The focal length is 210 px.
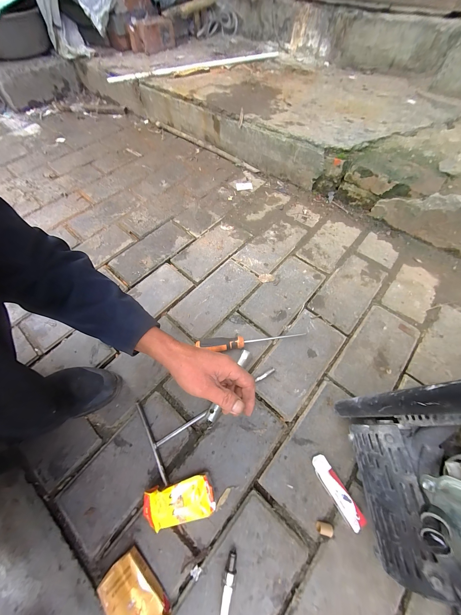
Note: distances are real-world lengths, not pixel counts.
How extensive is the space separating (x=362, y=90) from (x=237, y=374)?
1204 millimetres

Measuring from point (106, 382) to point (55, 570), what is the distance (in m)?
0.282

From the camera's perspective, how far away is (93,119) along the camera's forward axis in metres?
1.102

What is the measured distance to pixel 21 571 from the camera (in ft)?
1.112

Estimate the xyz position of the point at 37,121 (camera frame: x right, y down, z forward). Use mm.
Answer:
(-995, -960, 1102)

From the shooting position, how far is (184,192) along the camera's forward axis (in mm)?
796

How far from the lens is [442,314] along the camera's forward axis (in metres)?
0.534

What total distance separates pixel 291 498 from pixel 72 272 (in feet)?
1.651

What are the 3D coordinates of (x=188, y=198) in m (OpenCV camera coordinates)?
(-0.152, -0.397, 0.779)

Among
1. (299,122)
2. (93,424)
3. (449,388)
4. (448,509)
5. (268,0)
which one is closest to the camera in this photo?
(449,388)

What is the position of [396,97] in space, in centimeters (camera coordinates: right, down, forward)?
(62.2, -78.9, 80.2)

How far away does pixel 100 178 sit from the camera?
83.9 centimetres

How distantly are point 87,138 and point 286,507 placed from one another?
1.524m

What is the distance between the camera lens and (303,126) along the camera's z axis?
27.45 inches

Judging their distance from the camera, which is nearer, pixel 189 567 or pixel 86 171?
pixel 189 567

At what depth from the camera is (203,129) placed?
0.894 metres

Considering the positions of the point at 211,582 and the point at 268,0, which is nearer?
the point at 211,582

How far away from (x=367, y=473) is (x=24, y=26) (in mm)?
2173

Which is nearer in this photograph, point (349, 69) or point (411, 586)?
point (411, 586)

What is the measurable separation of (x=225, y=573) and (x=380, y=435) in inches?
12.23

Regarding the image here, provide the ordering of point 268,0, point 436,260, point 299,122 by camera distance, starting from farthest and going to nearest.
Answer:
point 268,0 > point 299,122 > point 436,260

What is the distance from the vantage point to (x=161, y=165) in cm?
89.0

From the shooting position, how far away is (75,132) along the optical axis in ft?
3.435
